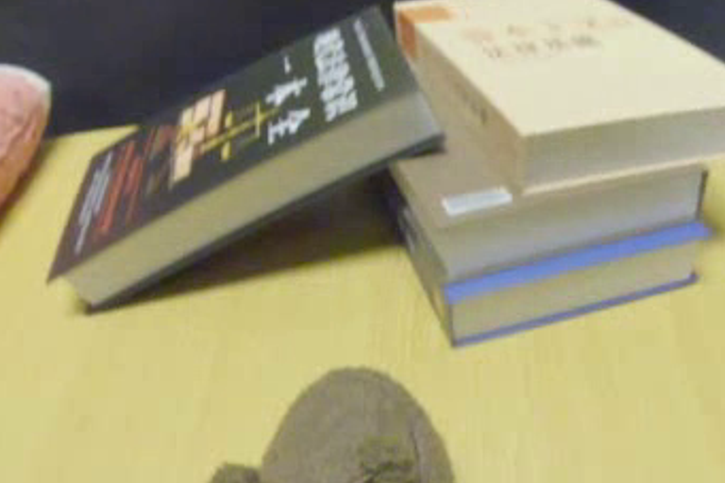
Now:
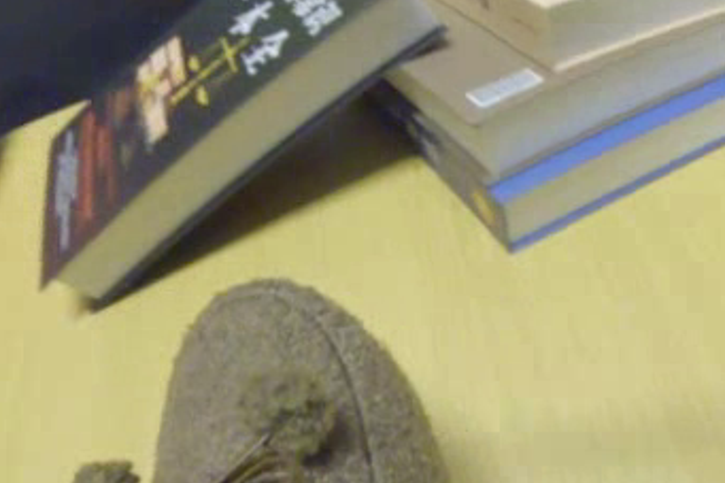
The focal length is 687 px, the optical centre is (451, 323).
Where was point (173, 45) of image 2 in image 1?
[217, 98]
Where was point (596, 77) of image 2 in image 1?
[565, 205]
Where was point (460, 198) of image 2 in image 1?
[424, 290]
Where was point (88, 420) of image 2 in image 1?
[56, 407]
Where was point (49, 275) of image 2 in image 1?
[57, 272]
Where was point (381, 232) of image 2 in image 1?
[348, 305]
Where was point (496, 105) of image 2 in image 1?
[464, 215]
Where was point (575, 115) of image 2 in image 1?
[537, 235]
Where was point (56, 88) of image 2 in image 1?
[111, 108]
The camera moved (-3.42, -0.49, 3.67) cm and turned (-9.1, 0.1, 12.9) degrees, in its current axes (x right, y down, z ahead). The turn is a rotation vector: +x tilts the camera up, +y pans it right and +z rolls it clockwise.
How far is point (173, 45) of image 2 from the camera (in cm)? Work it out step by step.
Same point in image 1: (217, 98)
Lens distortion: too large to triangulate
Depth ≈ 38.7 cm
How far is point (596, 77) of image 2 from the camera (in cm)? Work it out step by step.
Same point in image 1: (565, 205)
Lens distortion: too large to triangulate
Depth ≈ 30.3 cm
